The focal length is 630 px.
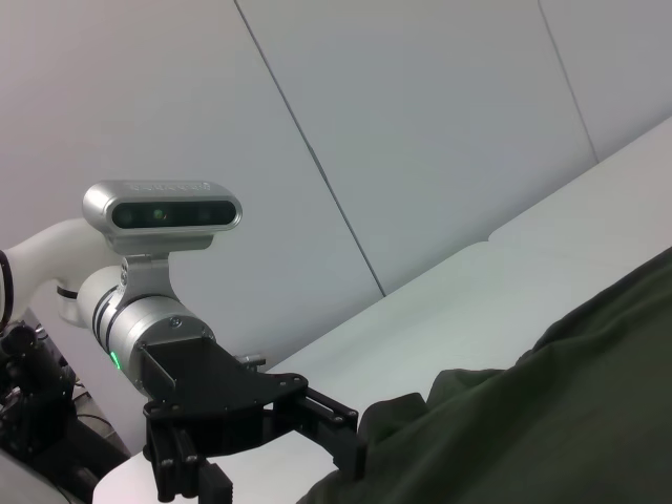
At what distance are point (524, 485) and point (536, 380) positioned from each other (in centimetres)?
10.7

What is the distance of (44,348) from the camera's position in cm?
154.9

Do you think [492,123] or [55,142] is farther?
[492,123]

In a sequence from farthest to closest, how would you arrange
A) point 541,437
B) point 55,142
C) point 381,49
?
point 381,49 > point 55,142 > point 541,437

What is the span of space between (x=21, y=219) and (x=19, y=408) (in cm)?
101.9

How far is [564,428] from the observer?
457 millimetres

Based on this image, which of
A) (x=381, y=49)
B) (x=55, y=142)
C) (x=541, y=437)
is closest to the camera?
(x=541, y=437)

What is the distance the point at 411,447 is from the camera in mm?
512

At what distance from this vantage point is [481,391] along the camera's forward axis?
52.7 cm

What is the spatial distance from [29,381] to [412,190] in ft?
3.690

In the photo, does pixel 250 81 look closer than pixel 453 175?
Yes

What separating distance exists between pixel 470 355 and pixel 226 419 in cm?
37.0

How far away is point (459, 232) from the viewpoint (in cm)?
90.4

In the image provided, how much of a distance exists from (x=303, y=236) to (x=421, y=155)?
19.6 cm

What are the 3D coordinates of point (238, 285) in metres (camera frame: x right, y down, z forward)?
(-0.133, 0.040, 0.822)

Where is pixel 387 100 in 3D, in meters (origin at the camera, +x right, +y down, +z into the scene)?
(0.061, -0.203, 0.839)

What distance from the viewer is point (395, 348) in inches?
27.96

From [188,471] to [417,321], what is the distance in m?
0.502

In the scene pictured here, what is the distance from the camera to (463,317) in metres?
0.697

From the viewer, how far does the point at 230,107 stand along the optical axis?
2.553ft

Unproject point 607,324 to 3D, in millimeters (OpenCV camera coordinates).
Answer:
(228, 61, 551)

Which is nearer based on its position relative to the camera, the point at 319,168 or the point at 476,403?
the point at 476,403

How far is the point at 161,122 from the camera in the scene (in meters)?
0.756
